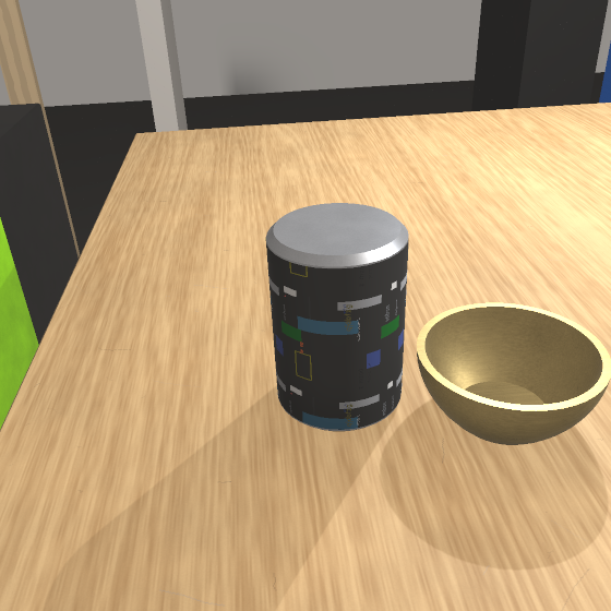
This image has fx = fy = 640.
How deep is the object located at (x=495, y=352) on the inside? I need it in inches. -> 1.6 inches.
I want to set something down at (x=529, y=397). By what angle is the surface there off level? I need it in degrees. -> 2 degrees.
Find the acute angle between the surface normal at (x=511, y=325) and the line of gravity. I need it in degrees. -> 74 degrees.
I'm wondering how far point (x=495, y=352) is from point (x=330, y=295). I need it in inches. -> 5.3 inches.
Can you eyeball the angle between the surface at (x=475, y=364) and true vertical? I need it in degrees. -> 39 degrees.
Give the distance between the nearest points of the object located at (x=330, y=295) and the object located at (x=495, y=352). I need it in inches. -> 0.3 inches.
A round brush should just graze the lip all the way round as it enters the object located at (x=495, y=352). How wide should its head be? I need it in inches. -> 3.6 inches.
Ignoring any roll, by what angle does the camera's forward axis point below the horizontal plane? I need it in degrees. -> 31 degrees.
